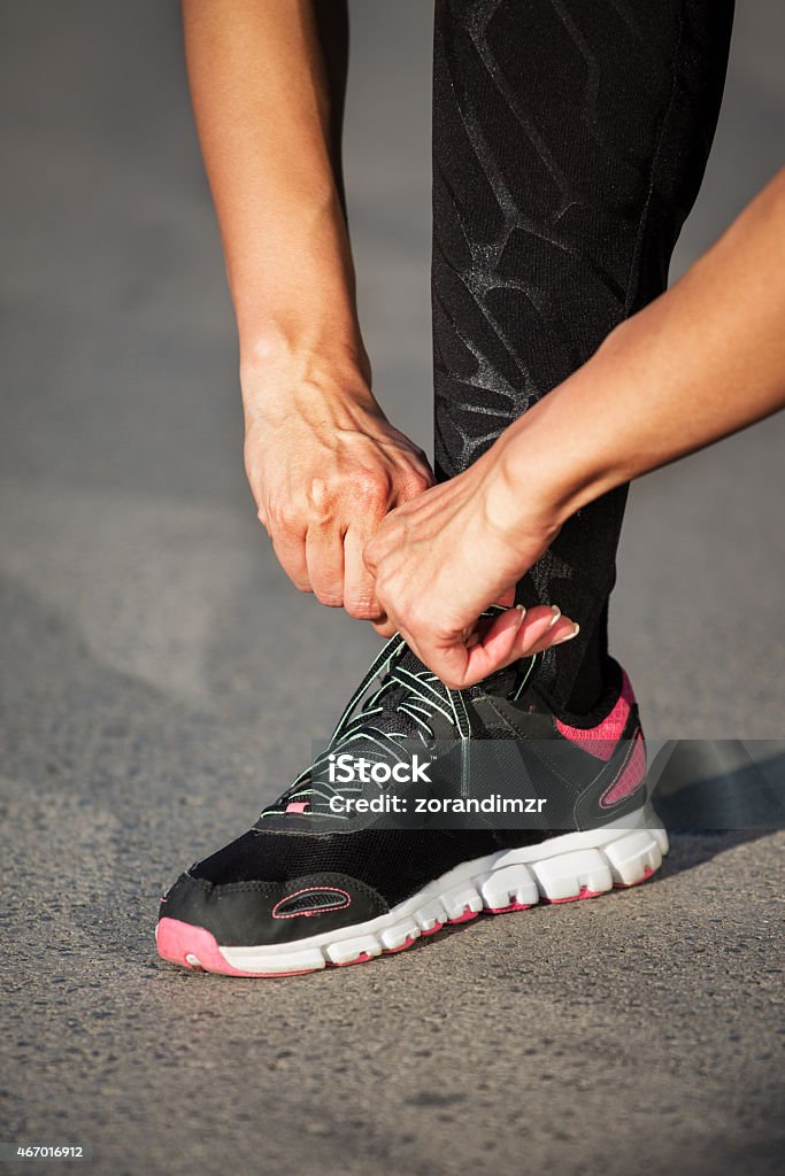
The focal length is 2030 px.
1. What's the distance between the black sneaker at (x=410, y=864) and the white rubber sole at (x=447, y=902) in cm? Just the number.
2.8
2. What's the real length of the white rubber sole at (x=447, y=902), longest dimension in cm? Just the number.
24.7
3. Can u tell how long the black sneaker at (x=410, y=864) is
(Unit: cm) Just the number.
24.8
